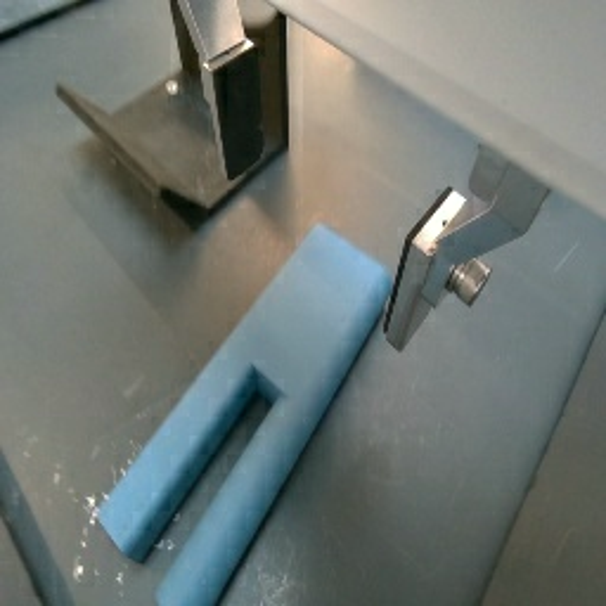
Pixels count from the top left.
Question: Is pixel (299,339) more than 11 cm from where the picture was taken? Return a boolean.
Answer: True

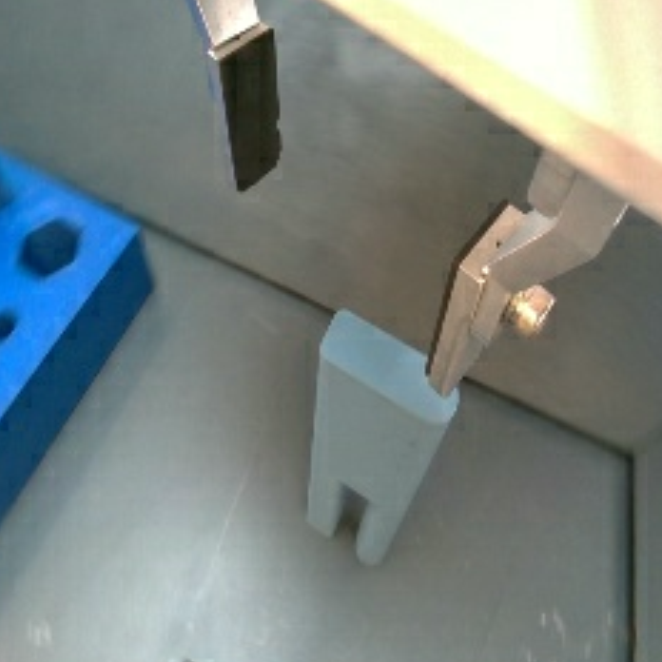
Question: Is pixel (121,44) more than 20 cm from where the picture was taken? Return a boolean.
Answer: True

